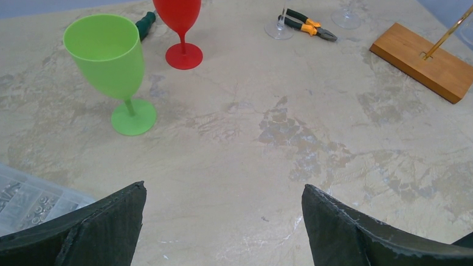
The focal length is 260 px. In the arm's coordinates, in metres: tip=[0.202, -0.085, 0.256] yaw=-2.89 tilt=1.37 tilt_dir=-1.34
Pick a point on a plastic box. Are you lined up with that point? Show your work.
Plastic box: at (22, 201)
Where the gripper would land if lowered vertically: (215, 252)
Error right in the image ≈ -0.248 m
Error up in the image ≈ 0.051 m
Image right, in the arm's axes = (cos(yaw), sin(yaw)) = (cos(-2.89), sin(-2.89)) = (-0.969, -0.249)
Image up, in the arm's axes = (-sin(yaw), cos(yaw)) = (0.249, -0.969)
Move = error right × image right + error up × image up = -0.248 × (-0.969, -0.249) + 0.051 × (0.249, -0.969) = (0.253, 0.012) m
New position = tip + move = (0.202, -0.085) + (0.253, 0.012) = (0.455, -0.073) m
Length of the move = √(0.253² + 0.012²) = 0.253 m
Lined up (within 0.02 m)? 0.253 ≥ 0.02, so no
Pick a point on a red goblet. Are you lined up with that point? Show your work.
Red goblet: at (181, 61)
Where the gripper would land if lowered vertically: (215, 252)
Error right in the image ≈ -0.082 m
Error up in the image ≈ 0.352 m
Image right, in the arm's axes = (cos(yaw), sin(yaw)) = (cos(-2.89), sin(-2.89)) = (-0.969, -0.249)
Image up, in the arm's axes = (-sin(yaw), cos(yaw)) = (0.249, -0.969)
Move = error right × image right + error up × image up = -0.082 × (-0.969, -0.249) + 0.352 × (0.249, -0.969) = (0.167, -0.321) m
New position = tip + move = (0.202, -0.085) + (0.167, -0.321) = (0.369, -0.406) m
Length of the move = √(0.167² + (-0.321)²) = 0.362 m
Lined up (within 0.02 m)? 0.362 ≥ 0.02, so no
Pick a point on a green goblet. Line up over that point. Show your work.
Green goblet: at (102, 43)
Where the gripper would land if lowered vertically: (215, 252)
Error right in the image ≈ -0.163 m
Error up in the image ≈ 0.238 m
Image right, in the arm's axes = (cos(yaw), sin(yaw)) = (cos(-2.89), sin(-2.89)) = (-0.969, -0.249)
Image up, in the arm's axes = (-sin(yaw), cos(yaw)) = (0.249, -0.969)
Move = error right × image right + error up × image up = -0.163 × (-0.969, -0.249) + 0.238 × (0.249, -0.969) = (0.217, -0.190) m
New position = tip + move = (0.202, -0.085) + (0.217, -0.190) = (0.419, -0.275) m
Length of the move = √(0.217² + (-0.190)²) = 0.288 m
Lined up before the move (within 0.02 m)? 0.288 ≥ 0.02, so no
